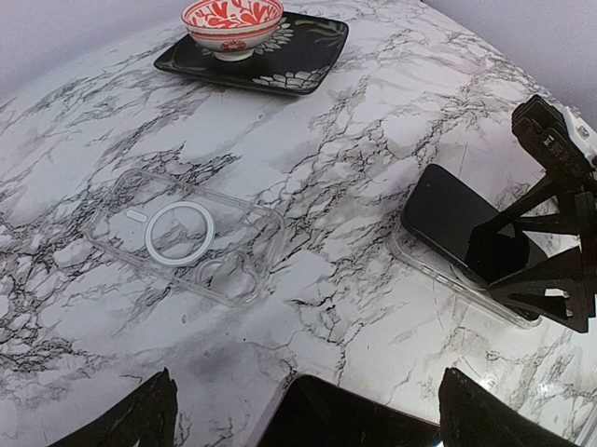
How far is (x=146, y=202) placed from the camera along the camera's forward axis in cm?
23.5

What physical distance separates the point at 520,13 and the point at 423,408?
714mm

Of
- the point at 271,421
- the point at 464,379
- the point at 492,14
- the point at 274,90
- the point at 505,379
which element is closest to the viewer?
the point at 464,379

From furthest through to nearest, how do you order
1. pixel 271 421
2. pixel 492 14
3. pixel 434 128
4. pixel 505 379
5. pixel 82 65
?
pixel 492 14 → pixel 82 65 → pixel 434 128 → pixel 505 379 → pixel 271 421

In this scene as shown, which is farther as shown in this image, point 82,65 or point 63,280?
point 82,65

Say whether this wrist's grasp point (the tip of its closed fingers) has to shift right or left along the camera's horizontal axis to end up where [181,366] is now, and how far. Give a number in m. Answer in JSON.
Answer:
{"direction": "left", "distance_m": 0.080}

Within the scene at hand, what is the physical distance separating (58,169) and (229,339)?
0.243 m

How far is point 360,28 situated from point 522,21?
1.238 feet

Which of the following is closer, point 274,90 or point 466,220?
point 466,220

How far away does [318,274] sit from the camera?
0.719ft

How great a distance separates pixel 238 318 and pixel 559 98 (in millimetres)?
691

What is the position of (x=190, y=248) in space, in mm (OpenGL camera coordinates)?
(-83, -13, -220)

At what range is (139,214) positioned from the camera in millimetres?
229

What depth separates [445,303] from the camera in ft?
0.706

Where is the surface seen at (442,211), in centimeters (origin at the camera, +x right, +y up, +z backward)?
(10.8, 1.4, -23.0)

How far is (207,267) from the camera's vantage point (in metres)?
0.214

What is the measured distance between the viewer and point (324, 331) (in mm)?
200

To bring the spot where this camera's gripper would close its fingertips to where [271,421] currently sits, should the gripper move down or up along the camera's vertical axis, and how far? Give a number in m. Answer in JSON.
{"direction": "down", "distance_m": 0.060}

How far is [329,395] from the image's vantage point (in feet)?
0.567

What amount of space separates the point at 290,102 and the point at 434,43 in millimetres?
311

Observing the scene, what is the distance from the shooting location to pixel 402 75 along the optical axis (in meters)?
0.355

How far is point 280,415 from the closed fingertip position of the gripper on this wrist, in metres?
0.093

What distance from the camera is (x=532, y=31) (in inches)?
17.02

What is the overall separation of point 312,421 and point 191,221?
6.51 inches

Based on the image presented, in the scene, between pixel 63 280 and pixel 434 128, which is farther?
pixel 434 128

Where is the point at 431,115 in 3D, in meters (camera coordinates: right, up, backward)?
(0.143, 0.128, -0.320)

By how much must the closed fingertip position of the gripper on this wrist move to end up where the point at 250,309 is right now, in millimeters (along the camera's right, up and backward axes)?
(-37, 0, -110)
